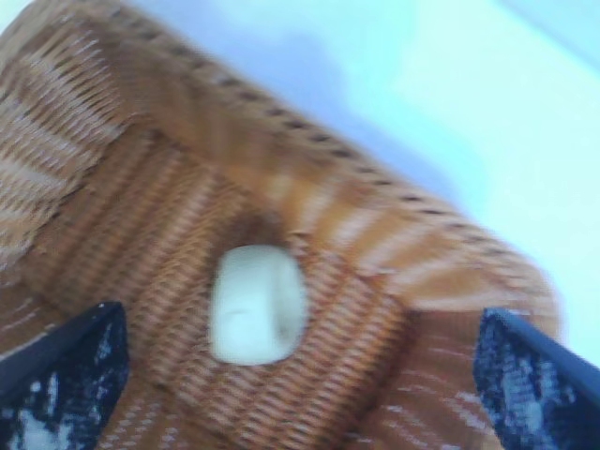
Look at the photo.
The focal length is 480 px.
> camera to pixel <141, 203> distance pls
Approximately 28.3 centimeters
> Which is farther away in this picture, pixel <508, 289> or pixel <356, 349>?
Pixel <356, 349>
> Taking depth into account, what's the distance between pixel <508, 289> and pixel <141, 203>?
Approximately 20.2 centimeters
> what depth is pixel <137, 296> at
Approximately 27.8 centimeters
